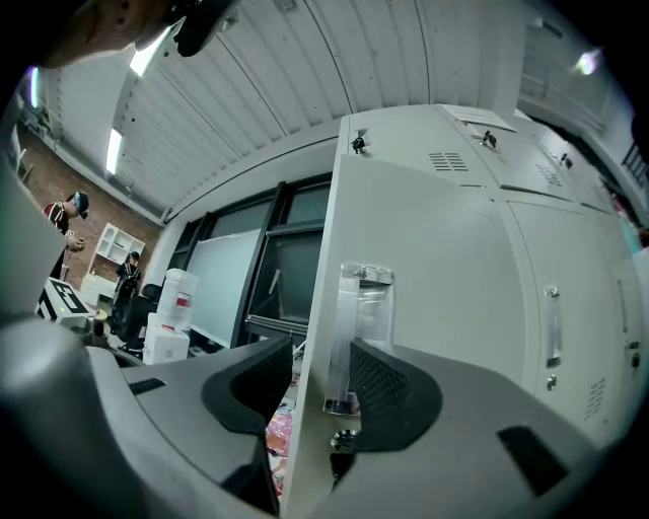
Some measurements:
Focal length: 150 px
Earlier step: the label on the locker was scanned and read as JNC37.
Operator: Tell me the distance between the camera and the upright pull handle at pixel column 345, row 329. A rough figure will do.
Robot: roughly 0.1 m
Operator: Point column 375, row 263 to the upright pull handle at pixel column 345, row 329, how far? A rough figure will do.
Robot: roughly 0.1 m
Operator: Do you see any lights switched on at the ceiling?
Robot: Yes, several ceiling lights are on.
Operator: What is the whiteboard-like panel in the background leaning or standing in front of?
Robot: The dark-framed windows
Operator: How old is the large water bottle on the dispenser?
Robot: Can't tell from the photo
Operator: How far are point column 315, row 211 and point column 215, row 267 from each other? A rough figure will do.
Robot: roughly 1.4 m
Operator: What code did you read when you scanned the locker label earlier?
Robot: The locker label was read as JNC37.
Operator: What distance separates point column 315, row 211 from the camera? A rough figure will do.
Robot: roughly 1.5 m
